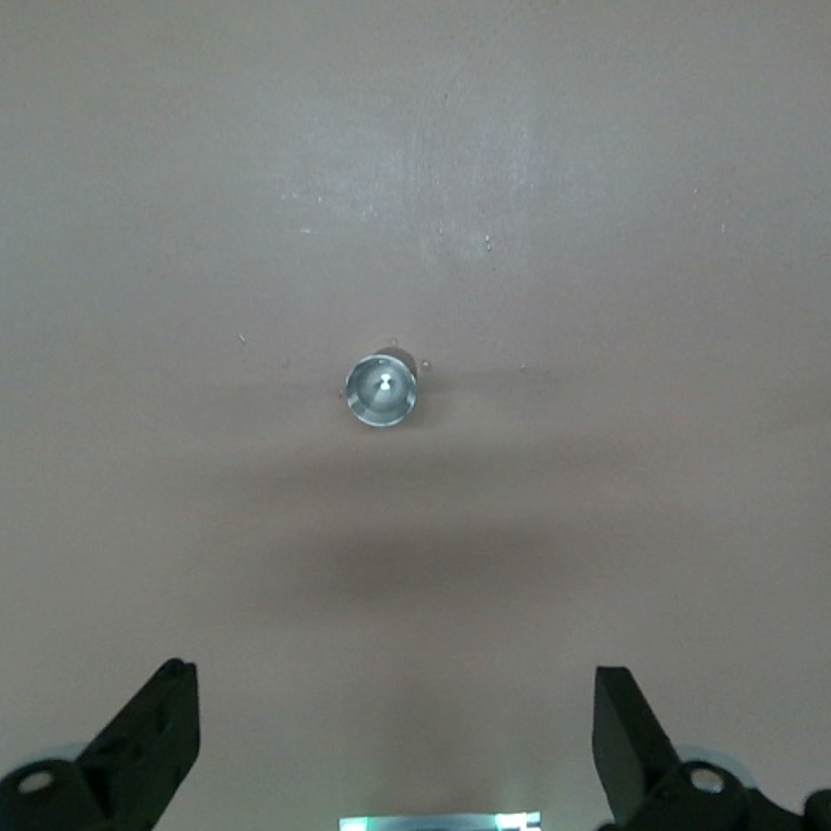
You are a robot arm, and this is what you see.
Q1. how far r the fingers from the metal jigger at x=381, y=388
Tell me briefly.
A1. About 30.8 cm.

